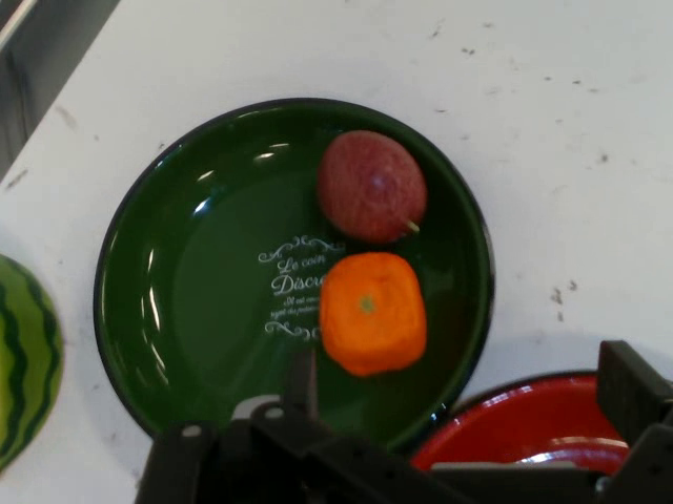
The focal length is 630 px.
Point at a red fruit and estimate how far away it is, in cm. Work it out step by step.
Pixel: (372, 191)
Opposite edges: (372, 132), (372, 243)
Apparent size = 243 − 132 = 111 px
True size ≈ 6.1 cm
Depth = focal length × true size / apparent size = 630 × 6.1 / 111 = 34.6 cm
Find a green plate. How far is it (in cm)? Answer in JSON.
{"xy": [221, 246], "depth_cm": 39.5}
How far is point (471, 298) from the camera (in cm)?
34.3
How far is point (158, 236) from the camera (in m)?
0.394
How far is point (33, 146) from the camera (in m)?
0.442
